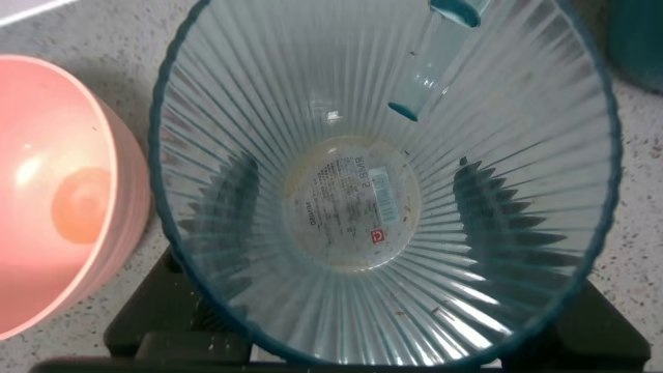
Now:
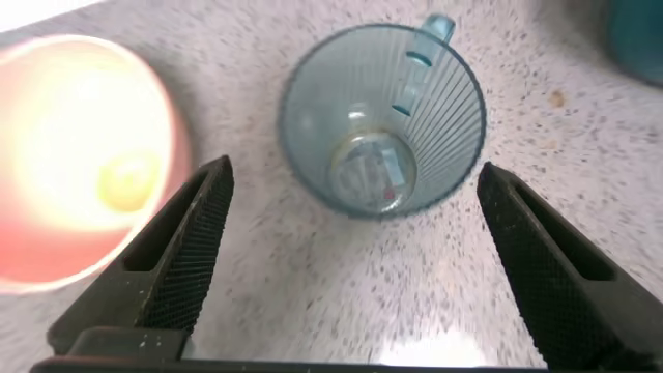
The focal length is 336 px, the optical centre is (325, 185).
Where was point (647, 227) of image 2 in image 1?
[652, 251]
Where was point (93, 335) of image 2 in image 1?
on the gripper
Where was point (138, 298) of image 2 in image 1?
on the gripper
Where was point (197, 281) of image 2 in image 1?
on the gripper
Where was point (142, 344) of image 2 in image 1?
on the gripper
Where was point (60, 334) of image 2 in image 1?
on the gripper
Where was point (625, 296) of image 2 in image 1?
on the gripper
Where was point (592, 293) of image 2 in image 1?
on the gripper
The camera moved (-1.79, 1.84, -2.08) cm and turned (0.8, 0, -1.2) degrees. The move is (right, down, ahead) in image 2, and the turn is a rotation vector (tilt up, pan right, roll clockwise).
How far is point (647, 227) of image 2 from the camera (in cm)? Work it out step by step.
In image 1: (652, 251)
Lens distortion: small
With the camera's turn undone = (652, 251) rotated by (-0.8, 0, 1.2) degrees = (651, 263)
Disparity in y = 263 - 227 = 36 px
Pixels from centre = 263 - 185 = 78 px
Depth = (focal length * move down - pixels from centre * move ahead) / disparity = (336 * 1.84 - 78 * (-2.08)) / 36 = (618.24 - (-162.24)) / 36 = 780.48 / 36 = 21.7 cm
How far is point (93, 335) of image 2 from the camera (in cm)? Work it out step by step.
In image 1: it moves with the camera, so can't triangulate
Depth by eye: about 6.0 cm
